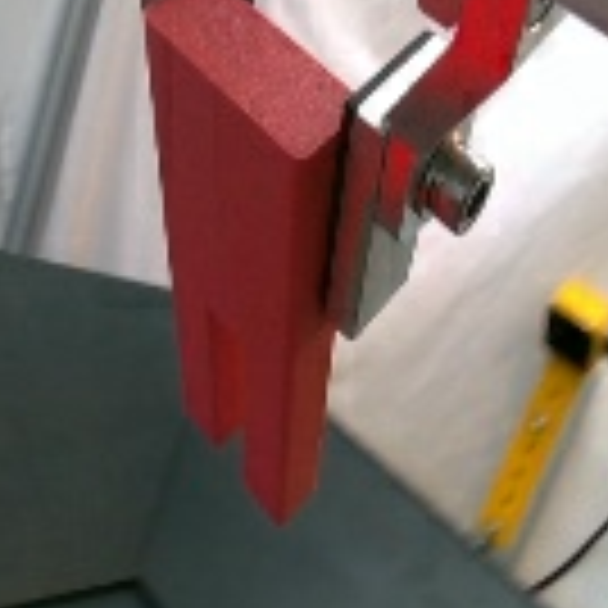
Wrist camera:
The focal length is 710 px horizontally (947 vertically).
**Which of point <347, 34> and point <83, 215> is the camera farther from?**
point <83, 215>

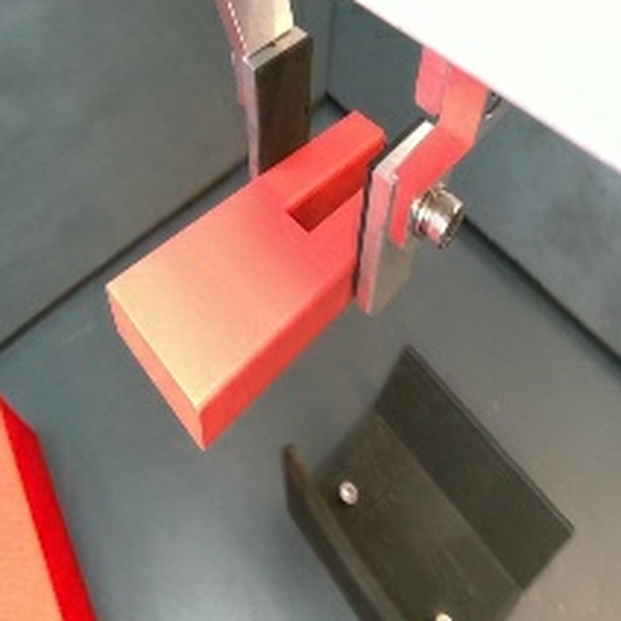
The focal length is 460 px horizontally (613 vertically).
**Which of point <285, 215> and point <543, 244> is the camera farther from?**
point <543, 244>

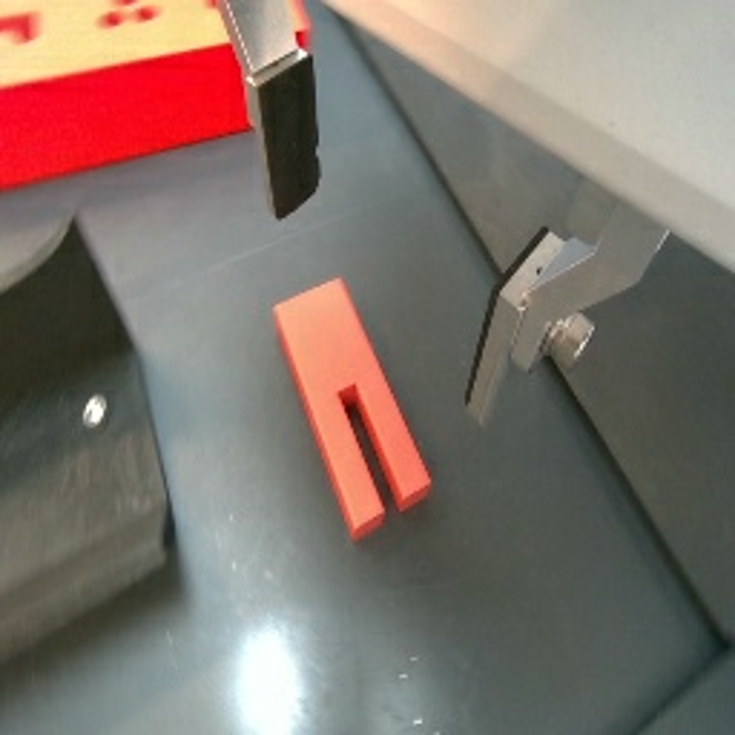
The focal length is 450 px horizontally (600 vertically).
**Which of point <521, 455> and point <340, 690> is the camera farther from?**
point <521, 455>

